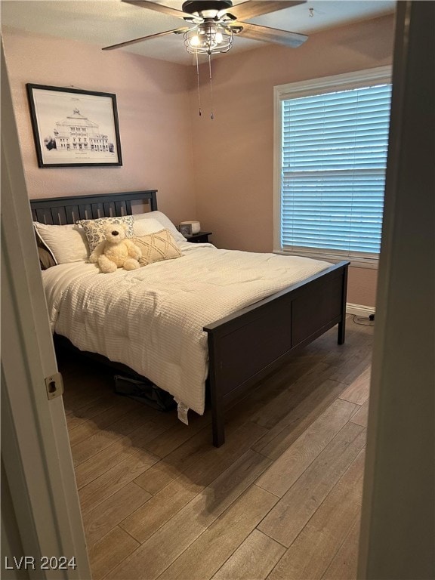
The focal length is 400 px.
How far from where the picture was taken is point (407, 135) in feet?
1.95

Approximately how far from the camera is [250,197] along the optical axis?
4.48 meters

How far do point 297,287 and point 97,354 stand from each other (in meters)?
1.44

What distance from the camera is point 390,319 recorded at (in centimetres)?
67

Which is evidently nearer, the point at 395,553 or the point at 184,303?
the point at 395,553

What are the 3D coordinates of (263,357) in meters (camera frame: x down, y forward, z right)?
(0.41, 2.44, 0.28)

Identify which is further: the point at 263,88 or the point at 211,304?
the point at 263,88

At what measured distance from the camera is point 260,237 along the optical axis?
14.8 ft

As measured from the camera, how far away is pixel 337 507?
180 centimetres

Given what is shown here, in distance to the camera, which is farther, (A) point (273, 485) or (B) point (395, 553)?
(A) point (273, 485)

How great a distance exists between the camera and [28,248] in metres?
0.89

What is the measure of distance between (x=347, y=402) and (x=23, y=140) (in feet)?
10.8

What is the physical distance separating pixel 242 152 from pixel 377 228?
67.1 inches

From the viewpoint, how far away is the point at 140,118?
422 centimetres

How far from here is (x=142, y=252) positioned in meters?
3.27

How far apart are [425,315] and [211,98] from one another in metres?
4.45

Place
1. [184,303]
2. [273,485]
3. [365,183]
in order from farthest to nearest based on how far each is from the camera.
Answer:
1. [365,183]
2. [184,303]
3. [273,485]

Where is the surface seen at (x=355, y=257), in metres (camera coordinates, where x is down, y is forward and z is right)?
(-0.31, 3.91, 1.35)

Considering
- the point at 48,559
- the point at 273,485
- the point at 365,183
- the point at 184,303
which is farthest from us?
the point at 365,183

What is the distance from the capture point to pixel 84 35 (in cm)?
344

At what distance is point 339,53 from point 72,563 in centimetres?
404

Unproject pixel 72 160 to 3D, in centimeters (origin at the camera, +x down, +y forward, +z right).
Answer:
(-120, 371, -134)

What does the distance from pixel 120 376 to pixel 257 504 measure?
1.28 meters
